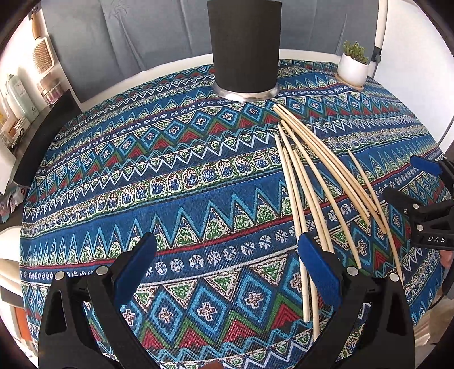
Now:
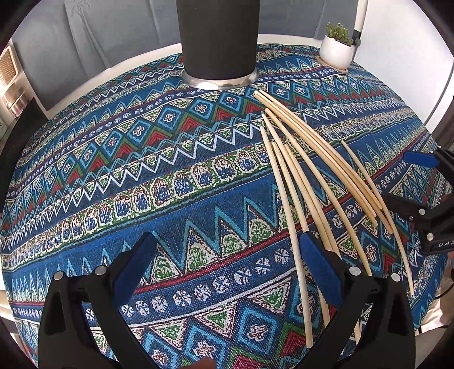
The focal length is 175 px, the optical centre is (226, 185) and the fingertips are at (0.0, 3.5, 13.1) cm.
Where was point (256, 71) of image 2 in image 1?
[277, 86]
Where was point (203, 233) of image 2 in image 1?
[221, 211]
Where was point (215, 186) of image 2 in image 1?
[234, 178]
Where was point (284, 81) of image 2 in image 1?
[301, 97]
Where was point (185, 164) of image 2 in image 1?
[212, 159]
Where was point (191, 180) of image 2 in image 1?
[216, 171]
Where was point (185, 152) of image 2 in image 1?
[212, 150]
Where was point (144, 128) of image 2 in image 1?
[178, 128]
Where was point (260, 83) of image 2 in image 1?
[280, 98]
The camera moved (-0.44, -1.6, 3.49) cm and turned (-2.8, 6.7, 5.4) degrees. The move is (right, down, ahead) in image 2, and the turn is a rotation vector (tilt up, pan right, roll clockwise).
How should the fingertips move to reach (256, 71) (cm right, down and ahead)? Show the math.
In image 1: (277, 86)
Lens distortion: too large to triangulate
Depth by eye ~ 21.5 cm
Right of the camera ~ 4.4 cm
Down from the camera ~ -16.7 cm
From the fingertips = (right, down, depth) - fingertips = (4.4, -16.7, 21.5) - (0.0, 3.5, 13.1) = (4.4, -20.2, 8.4) cm
Between the fingers? no
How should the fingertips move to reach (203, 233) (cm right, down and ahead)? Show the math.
In image 1: (221, 211)
Lens distortion: small
With the camera's turn undone = (221, 211) rotated by (2.8, -6.7, -5.4) degrees = (203, 204)
Disparity in y = 204 - 233 = -29 px
Pixels from centre = 204 - 185 = 19 px
Depth = (focal length * move down - pixels from centre * move ahead) / disparity = (175 * (-1.6) - 19 * 3.49) / (-29) = (-280 - 66.31) / (-29) = -346.31 / (-29) = 11.9 cm
Right of the camera = (x - centre x) * depth / focal length = (203 - 226) * 11.9 / 175 = -1.6 cm
Down from the camera = (y - centre y) * depth / focal length = (233 - 185) * 11.9 / 175 = 3.3 cm
From the fingertips = (right, down, depth) - fingertips = (-1.6, 3.3, 11.9) - (0.0, 3.5, 13.1) = (-1.6, -0.2, -1.2) cm
Between the fingers? yes
